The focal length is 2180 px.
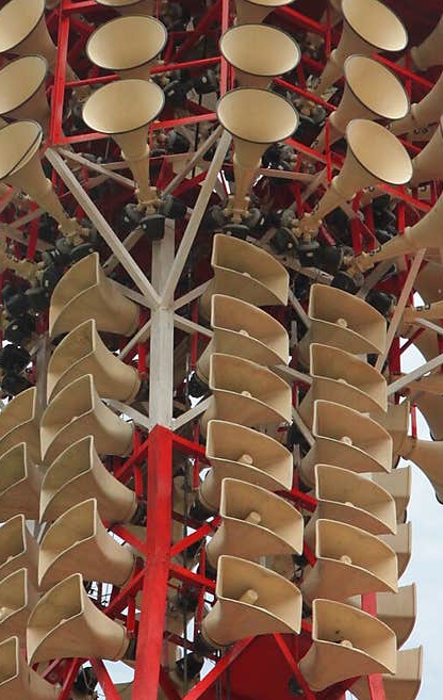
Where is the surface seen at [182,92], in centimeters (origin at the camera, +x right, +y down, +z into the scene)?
(-46, -304, 2568)

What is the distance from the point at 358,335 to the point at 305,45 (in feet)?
14.3

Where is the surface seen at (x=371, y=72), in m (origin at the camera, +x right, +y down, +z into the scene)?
(1.71, -3.16, 24.92)

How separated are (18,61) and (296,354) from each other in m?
4.72

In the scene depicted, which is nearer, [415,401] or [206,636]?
[206,636]

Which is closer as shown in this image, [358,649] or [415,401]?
[358,649]

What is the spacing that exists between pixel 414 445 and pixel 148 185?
4667 millimetres

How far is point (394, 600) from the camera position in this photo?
25.3 meters

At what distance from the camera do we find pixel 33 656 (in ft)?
73.5

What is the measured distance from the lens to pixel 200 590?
83.5 ft

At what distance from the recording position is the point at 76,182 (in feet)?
81.3

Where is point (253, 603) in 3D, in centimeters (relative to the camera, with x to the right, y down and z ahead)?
(33, 256, 2222)

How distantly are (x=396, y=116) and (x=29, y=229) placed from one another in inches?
193

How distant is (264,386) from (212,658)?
3.40 meters

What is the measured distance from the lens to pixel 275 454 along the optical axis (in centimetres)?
2289

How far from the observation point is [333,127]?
979 inches

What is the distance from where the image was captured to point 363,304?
24.7m

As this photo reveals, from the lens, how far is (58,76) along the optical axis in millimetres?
25359

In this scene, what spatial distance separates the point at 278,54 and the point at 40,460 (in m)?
5.23

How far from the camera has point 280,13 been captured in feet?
86.0
